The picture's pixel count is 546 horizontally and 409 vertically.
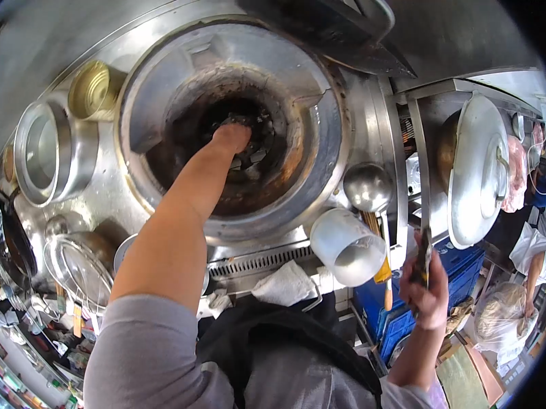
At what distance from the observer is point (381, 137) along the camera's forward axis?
0.508 metres

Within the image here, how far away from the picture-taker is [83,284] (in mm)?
424

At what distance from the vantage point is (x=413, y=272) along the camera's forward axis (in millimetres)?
250

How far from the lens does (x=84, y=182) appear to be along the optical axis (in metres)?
0.440

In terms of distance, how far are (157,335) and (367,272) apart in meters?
0.492

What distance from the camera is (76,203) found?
482mm

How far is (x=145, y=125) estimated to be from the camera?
1.150ft

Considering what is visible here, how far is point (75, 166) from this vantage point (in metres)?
0.373

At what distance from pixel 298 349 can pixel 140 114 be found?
48.9 centimetres

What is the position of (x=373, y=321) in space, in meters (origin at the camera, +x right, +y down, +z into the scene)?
(0.709, 0.786, 1.145)

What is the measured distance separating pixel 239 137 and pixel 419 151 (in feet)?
1.456

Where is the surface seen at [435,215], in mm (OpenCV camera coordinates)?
(446, 28, 444)

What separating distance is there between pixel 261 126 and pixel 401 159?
477 mm

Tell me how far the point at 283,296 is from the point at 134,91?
0.589 meters

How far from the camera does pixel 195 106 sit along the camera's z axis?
55.9 centimetres

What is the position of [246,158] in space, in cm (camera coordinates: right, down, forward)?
(-8.7, -15.7, 69.2)

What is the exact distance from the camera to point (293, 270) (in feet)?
1.727

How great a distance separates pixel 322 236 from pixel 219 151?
291 mm
